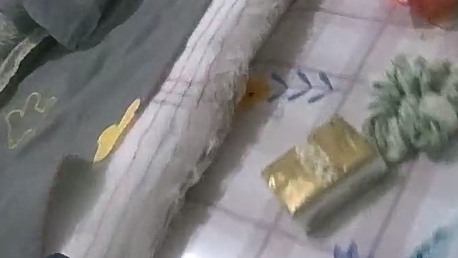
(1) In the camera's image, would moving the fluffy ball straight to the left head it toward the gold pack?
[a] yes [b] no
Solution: a
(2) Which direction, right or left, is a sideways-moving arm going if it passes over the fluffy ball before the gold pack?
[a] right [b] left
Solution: b
